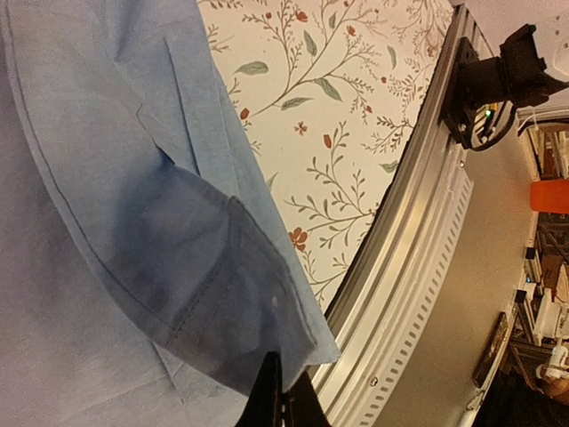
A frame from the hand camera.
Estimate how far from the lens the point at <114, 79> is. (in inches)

5.6 in.

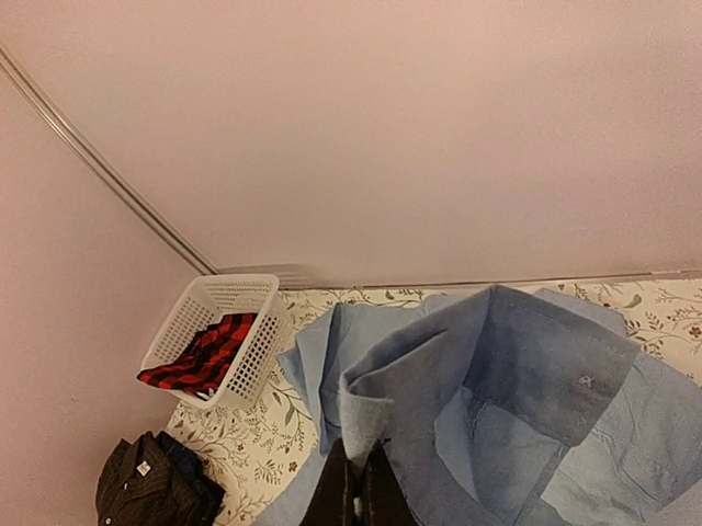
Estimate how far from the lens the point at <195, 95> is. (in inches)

17.5 in.

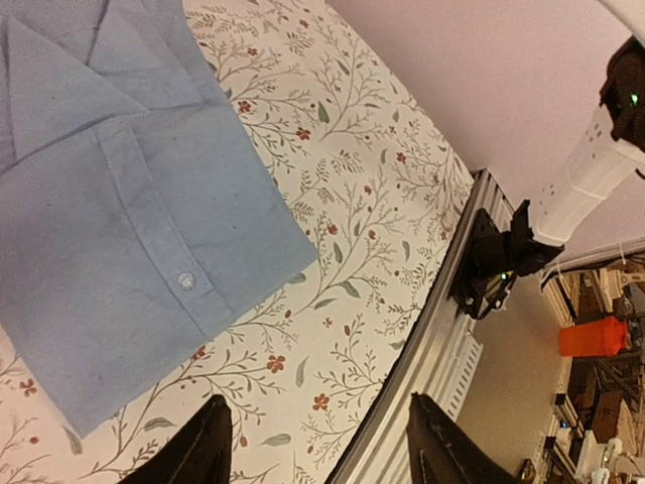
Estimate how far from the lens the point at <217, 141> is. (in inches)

12.6 in.

